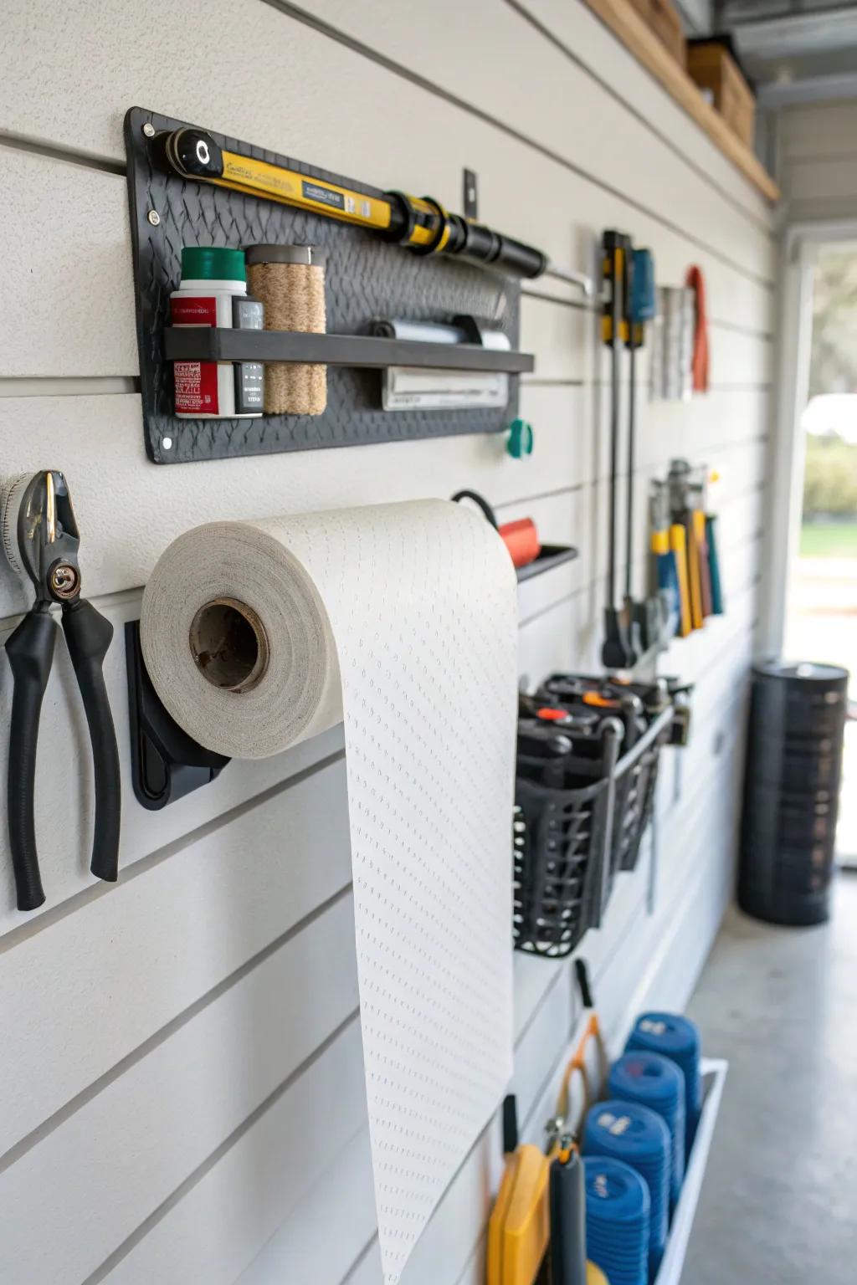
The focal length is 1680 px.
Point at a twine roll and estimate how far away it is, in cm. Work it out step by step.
Position in the image: (290, 313)
Edges: (283, 246), (300, 414)
Apparent span = sqrt((300 - 283)**2 + (414 - 246)**2) = 169 px
Actual span ~ 10.5 cm
Distance from the camera = focal length * actual span / apparent span = 1680 * 10.5 / 169 = 104.4 cm
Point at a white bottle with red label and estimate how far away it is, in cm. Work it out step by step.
Position in the image: (207, 309)
Edges: (206, 417), (210, 246)
Apparent span = sqrt((210 - 206)**2 + (417 - 246)**2) = 171 px
Actual span ~ 10.2 cm
Distance from the camera = focal length * actual span / apparent span = 1680 * 10.2 / 171 = 100.2 cm
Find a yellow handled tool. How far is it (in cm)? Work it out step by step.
Position in the image: (350, 203)
Edges: (153, 141), (581, 280)
Apparent span = sqrt((581 - 153)**2 + (280 - 141)**2) = 450 px
Actual span ~ 30.0 cm
Distance from the camera = focal length * actual span / apparent span = 1680 * 30.0 / 450 = 112.0 cm
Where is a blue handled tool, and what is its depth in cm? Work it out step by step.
Position in the image: (636, 338)
Edges: (636, 249), (644, 647)
Apparent span = sqrt((644 - 636)**2 + (647 - 249)**2) = 398 px
Actual span ~ 42.9 cm
Distance from the camera = focal length * actual span / apparent span = 1680 * 42.9 / 398 = 181.1 cm
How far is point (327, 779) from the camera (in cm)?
121.2
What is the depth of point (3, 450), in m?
0.925
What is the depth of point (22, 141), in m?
0.923
